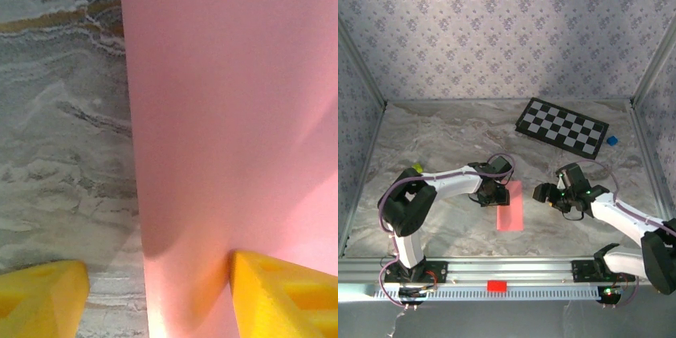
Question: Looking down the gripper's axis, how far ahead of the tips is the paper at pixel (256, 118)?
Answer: 0.9 centimetres

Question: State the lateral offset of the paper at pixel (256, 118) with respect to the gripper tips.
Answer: 2.7 centimetres right

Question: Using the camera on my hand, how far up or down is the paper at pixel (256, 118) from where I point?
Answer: 4.4 centimetres up

